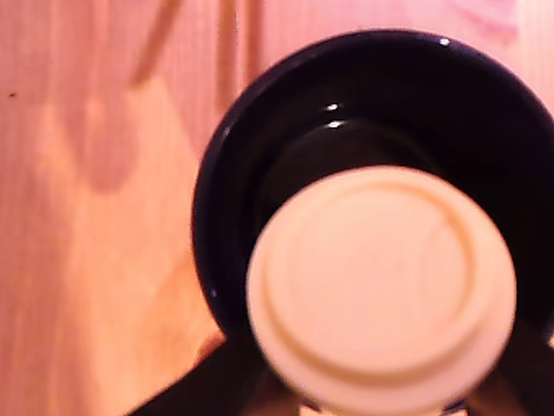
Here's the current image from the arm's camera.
Query: Is it the case that pixel (x=470, y=318) is closer to the camera than pixel (x=470, y=157)?
Result: Yes.
Query: depth of the coffee capsule at (x=383, y=291)
Answer in a sentence.
Result: Looking through the camera, the coffee capsule at (x=383, y=291) is about 9.3 cm away.
Query: Range to pixel (x=237, y=384)? Answer in a sentence.
Result: Relative to the camera, pixel (x=237, y=384) sits at a depth of 9.5 cm.
